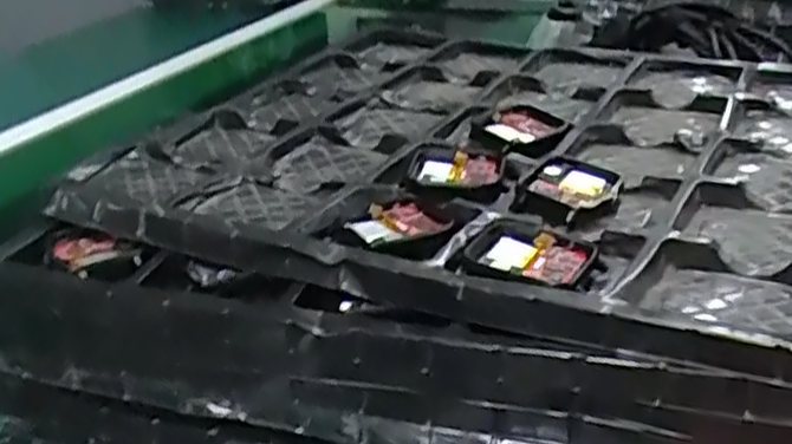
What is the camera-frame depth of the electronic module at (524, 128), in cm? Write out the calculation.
Edge pixels: (482, 125), (567, 125)
Actual span parallel to the image plane: about 4.4 cm
Apparent span = 567 - 482 = 85 px
Focal length: about 830 px
Distance from the camera = focal length * actual span / apparent span = 830 * 4.4 / 85 = 43.0 cm
